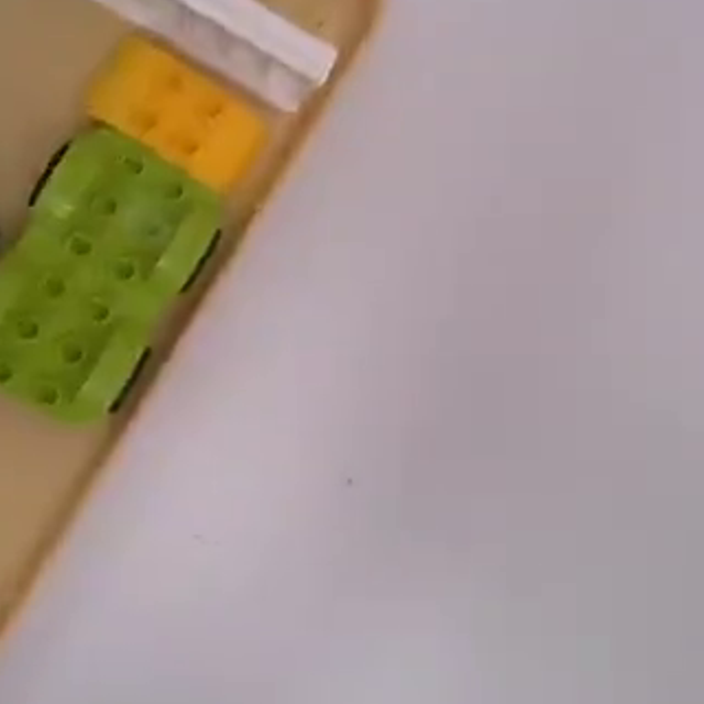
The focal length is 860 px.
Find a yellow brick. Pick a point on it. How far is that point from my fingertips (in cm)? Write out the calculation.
Where the fingertips would meet: pixel (388, 568), depth ≈ 9.5 cm
Yellow brick: pixel (174, 111), depth ≈ 30.4 cm
Forward = object depth − fingertip depth = 30.4 − 9.5 = 20.9 cm
Right of the fingertips ≈ -7.4 cm
Down from the fingertips ≈ -8.6 cm
Total distance = √(forward² + right² + down²) = √(20.9² + (-7.4)² + (-8.6)²) = 23.8 cm
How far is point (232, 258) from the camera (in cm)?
32.7
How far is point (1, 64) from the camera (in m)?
0.303
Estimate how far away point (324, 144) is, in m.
0.342
